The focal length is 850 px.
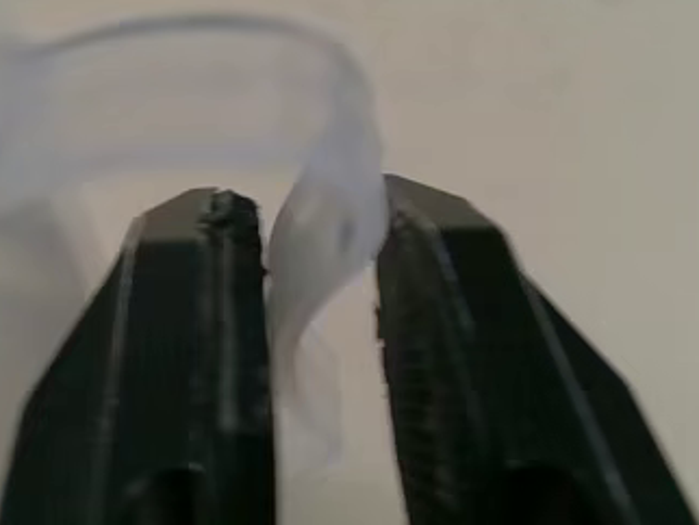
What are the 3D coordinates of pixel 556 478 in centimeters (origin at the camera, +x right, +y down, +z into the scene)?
(1.4, 1.4, 5.9)

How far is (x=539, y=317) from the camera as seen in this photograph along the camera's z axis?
0.067 metres

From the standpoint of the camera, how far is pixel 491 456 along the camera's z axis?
59 mm

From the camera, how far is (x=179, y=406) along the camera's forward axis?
2.31 inches

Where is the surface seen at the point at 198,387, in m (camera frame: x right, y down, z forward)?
(-0.011, 0.009, 0.060)

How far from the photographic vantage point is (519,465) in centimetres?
5.9

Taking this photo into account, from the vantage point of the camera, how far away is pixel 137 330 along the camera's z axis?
6.3cm

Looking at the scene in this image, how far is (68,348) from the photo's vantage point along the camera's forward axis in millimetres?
62

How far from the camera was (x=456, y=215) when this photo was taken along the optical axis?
2.99 inches

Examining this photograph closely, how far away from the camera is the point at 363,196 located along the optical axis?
0.080 metres

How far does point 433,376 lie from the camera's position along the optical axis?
68 mm
